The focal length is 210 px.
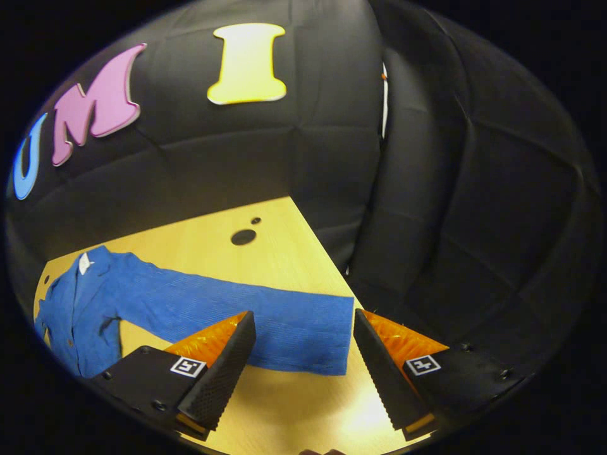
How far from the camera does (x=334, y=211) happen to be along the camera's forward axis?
66.9 cm

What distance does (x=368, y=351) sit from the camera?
10.0cm

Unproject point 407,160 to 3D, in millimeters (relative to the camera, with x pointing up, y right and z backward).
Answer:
(223, 302, -507)

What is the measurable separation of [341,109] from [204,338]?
579 millimetres

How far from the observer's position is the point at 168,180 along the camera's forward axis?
41.0 centimetres

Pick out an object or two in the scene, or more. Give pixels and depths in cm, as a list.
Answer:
- worktop (272,253): 37.2 cm
- outstretched sleeve (246,304): 26.4 cm

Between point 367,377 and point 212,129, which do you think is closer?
point 367,377

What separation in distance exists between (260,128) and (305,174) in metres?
0.188

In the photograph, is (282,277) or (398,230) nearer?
(282,277)

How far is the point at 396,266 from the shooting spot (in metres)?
0.681

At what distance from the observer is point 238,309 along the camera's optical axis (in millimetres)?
255

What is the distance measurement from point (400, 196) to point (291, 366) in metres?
0.576

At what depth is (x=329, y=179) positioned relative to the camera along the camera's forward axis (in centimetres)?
57.8

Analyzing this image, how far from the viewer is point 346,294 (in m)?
0.279

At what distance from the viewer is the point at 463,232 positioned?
16.86 inches

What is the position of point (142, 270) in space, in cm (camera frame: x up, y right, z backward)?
(-9.9, -33.7, -32.1)

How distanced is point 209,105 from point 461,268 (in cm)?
79.3
